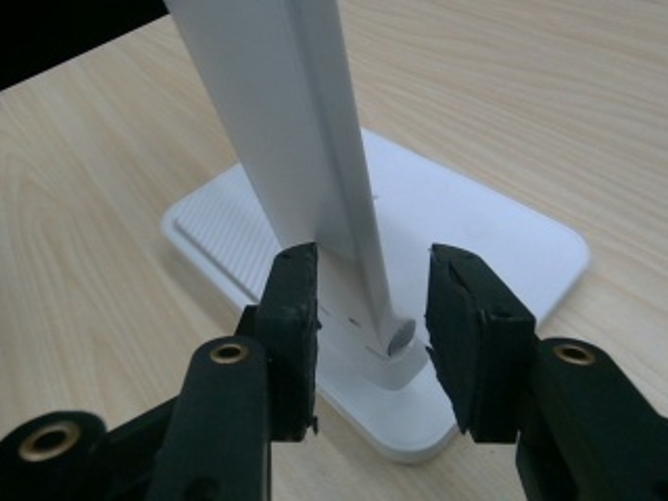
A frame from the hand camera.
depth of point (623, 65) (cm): 28.0
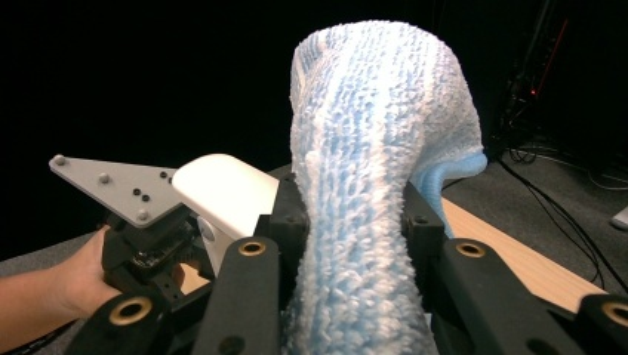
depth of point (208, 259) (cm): 25.6
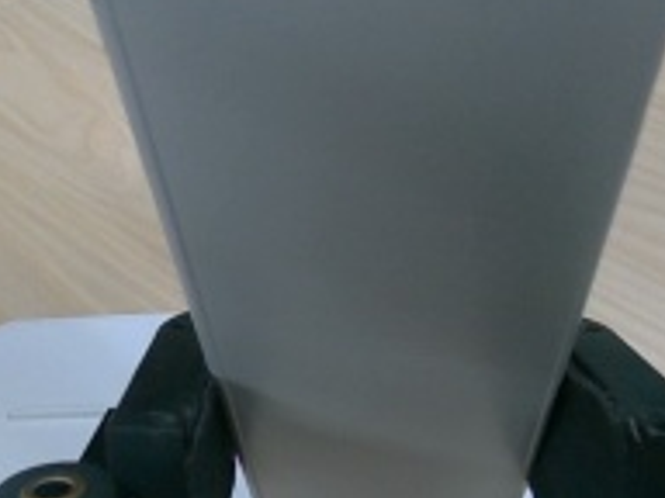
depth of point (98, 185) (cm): 30.7
